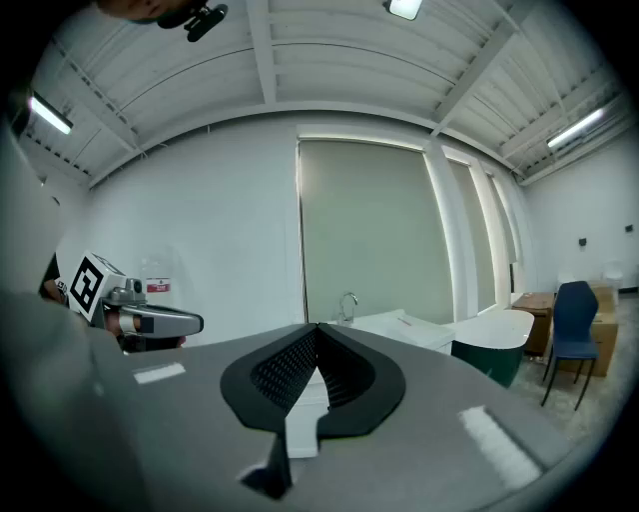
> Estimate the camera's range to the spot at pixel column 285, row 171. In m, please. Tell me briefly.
Depth: 1.129 m.
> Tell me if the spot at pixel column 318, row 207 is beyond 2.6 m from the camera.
No.
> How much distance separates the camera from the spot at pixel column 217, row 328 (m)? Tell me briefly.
Its depth is about 0.905 m.
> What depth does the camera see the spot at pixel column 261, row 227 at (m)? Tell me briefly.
About 1.042 m.
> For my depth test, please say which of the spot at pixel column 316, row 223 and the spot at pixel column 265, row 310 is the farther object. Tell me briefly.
It would be the spot at pixel column 316, row 223.
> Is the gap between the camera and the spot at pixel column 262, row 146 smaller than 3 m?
Yes.
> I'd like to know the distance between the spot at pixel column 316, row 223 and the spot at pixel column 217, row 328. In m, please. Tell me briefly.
Roughly 1.126 m in a straight line.
